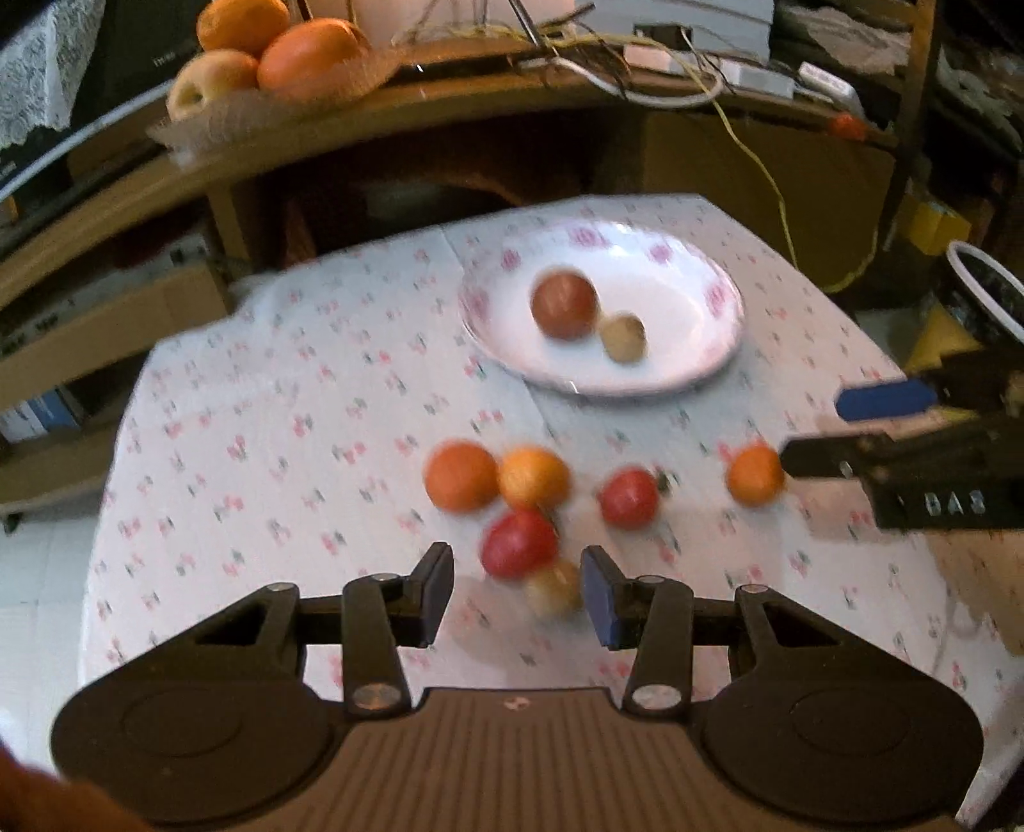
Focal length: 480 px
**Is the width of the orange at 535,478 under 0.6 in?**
No.

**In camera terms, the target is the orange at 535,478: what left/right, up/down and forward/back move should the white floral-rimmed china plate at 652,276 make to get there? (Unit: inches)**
3.6 in left; 5.5 in down; 4.5 in back.

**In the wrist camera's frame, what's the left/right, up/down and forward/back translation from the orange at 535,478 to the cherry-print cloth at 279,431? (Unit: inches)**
6.0 in left; 0.9 in up; 2.1 in forward.

